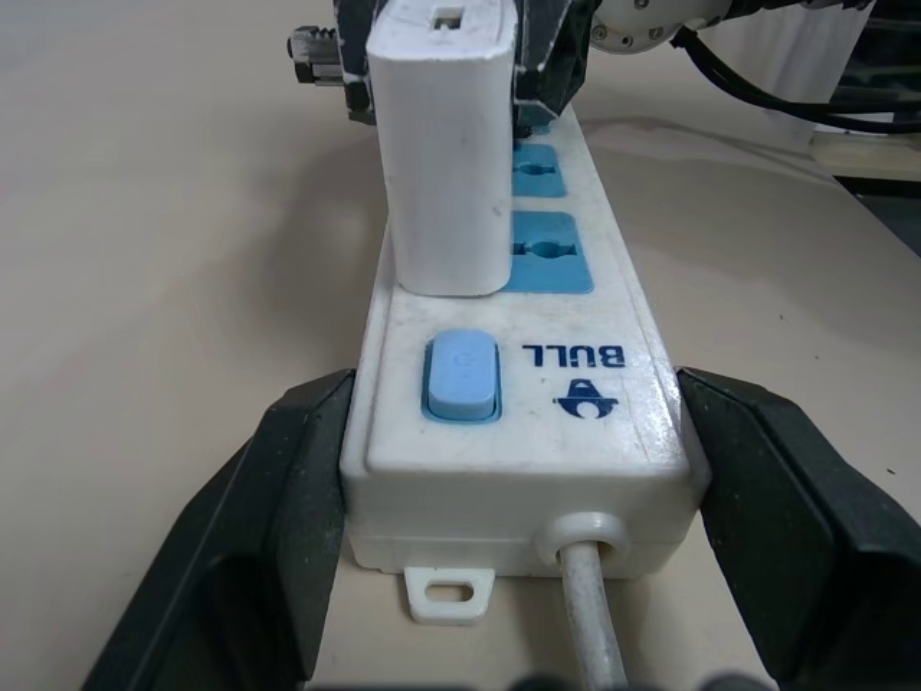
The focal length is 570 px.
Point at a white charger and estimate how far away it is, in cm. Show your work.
Location: (443, 144)
Endpoints: (380, 148), (513, 148)
Span in pixels = 513 - 380 = 133 px
True span ≈ 2.1 cm
Distance = focal length · true span / span in pixels = 570 · 2.1 / 133 = 9.0 cm
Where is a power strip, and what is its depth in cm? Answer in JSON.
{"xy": [576, 396], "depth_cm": 9.6}
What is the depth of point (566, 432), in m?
0.091
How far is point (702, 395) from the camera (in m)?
0.093
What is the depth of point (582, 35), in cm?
13.4
